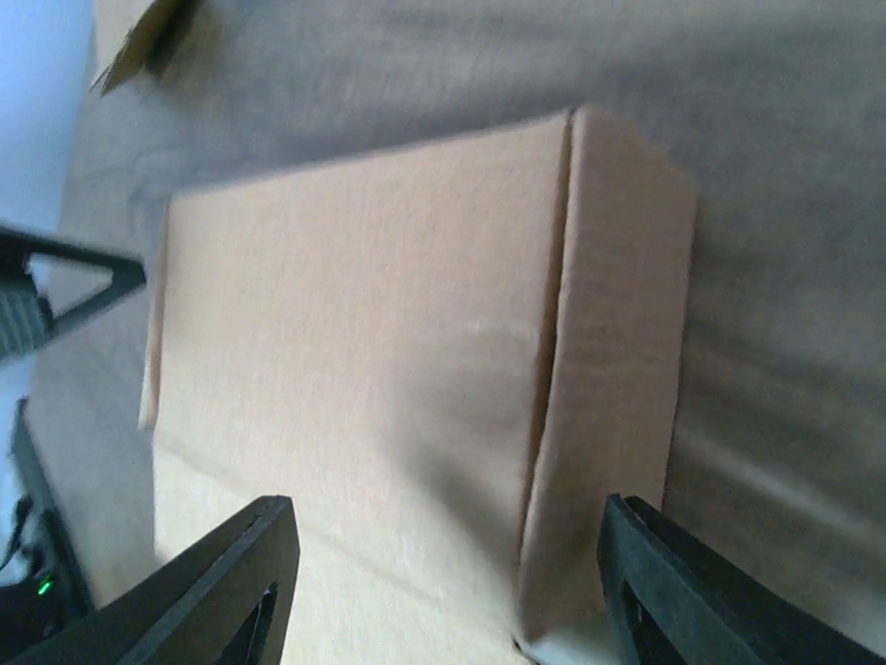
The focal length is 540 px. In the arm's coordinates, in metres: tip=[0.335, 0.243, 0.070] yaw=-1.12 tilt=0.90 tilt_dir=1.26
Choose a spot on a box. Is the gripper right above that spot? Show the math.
Box: pixel (420, 342)
Spot straight below the gripper: (464, 524)
Offset right in the picture ≈ -0.010 m
Offset up in the picture ≈ 0.034 m
Picture right, in the arm's axes = (cos(yaw), sin(yaw)) = (cos(-1.12), sin(-1.12)) = (0.436, -0.900)
Picture up, in the arm's axes = (-sin(yaw), cos(yaw)) = (0.900, 0.436)
Move = offset right × picture right + offset up × picture up = -0.010 × (0.436, -0.900) + 0.034 × (0.900, 0.436) = (0.026, 0.024) m
Goal = tip + move = (0.335, 0.243) + (0.026, 0.024) = (0.361, 0.267) m
Length of the move = √(0.026² + 0.024²) = 0.035 m
Lined up (within 0.02 m)? 0.035 ≥ 0.02, so no
